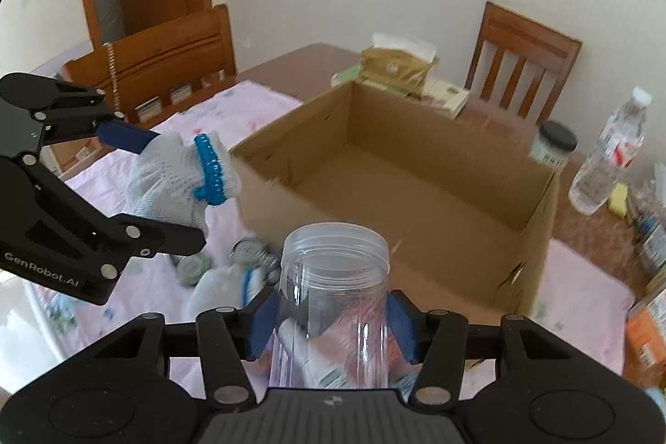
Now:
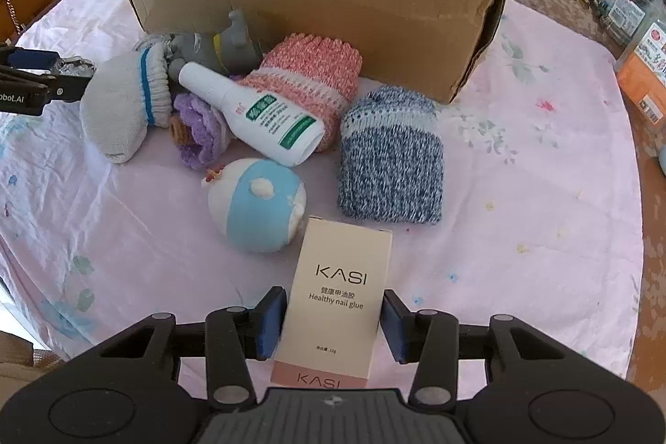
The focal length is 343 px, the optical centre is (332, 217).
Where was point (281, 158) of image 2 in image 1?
hidden
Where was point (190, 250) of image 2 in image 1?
hidden
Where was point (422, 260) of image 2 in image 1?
out of view
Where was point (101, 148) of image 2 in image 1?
hidden
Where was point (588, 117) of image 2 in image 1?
hidden
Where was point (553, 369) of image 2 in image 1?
on the gripper
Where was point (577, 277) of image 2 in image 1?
out of view
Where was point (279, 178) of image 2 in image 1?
hidden
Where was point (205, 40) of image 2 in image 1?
hidden
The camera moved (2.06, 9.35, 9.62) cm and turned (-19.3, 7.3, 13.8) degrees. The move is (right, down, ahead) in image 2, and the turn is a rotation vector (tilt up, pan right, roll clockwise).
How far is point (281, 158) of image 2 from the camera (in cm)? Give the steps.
Match in image 1: hidden, so can't triangulate
Depth by eye ≈ 16.0 cm
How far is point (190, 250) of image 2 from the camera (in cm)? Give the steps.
Match in image 1: hidden, so can't triangulate
Depth by eye ≈ 17.8 cm
